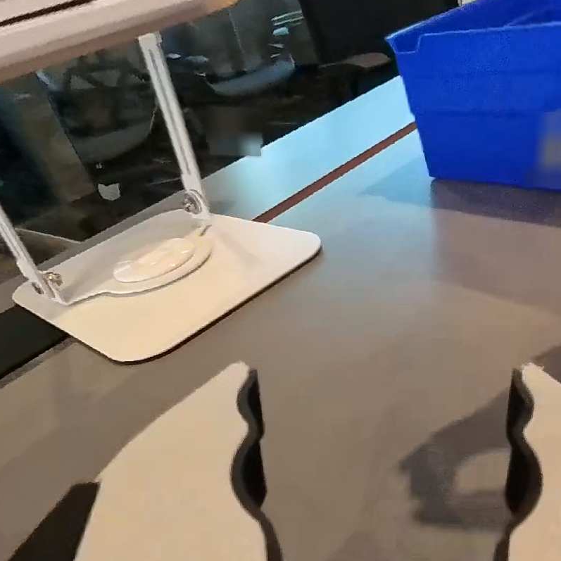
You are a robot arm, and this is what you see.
Prompt: depth from camera for the table at x=442, y=260
In millimeters, please. Number only.
Response: 354

Prompt: What's the depth of the white stand at x=164, y=297 in this frame? In millimeters, please. Number only.
Response: 419

Prompt: What's the distance to the surface at x=425, y=448 from the camera position? In millimeters, please. Number only.
Response: 219

Prompt: Relative to the camera, is the surface at x=503, y=137 nearer than the surface at x=370, y=176?
Response: Yes

Prompt: Could you check if the surface at x=203, y=481 is closer to the camera than 200 millimeters?
Response: Yes

Prompt: Estimate depth: the surface at x=443, y=442. In millimeters, please. Number only.
Response: 218

Prompt: From the camera, how far is the surface at x=66, y=55? In millimeters, please. Number only.
Response: 399

Prompt: What depth would a depth sensor at the camera report for the surface at x=418, y=312? In millimeters, please. Number only.
Response: 311

